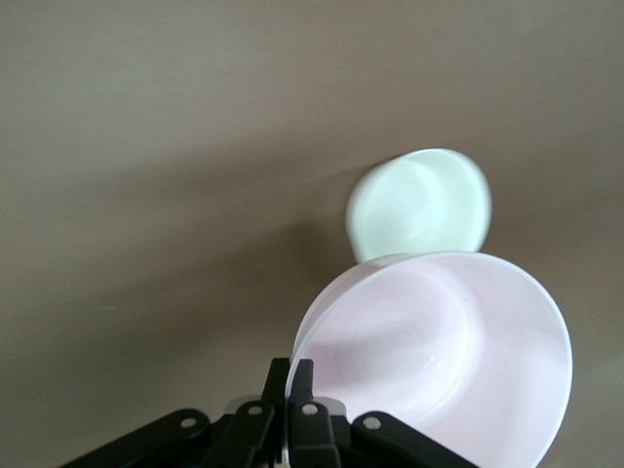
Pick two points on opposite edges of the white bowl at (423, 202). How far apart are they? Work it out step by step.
Real span ~ 13.1 cm
Opposite edges: (347, 209), (489, 196)
Span in pixels = sqrt((489 - 347)**2 + (209 - 196)**2) = 143 px
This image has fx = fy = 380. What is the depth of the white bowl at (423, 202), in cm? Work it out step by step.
Distance = focal length * real span / span in pixels = 380 * 13.1 / 143 = 34.8 cm
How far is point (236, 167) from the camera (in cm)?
29.3
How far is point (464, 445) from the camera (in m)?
0.168
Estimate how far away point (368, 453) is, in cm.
10.4
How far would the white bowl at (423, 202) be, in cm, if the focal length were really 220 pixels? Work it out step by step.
Distance = focal length * real span / span in pixels = 220 * 13.1 / 143 = 20.2 cm
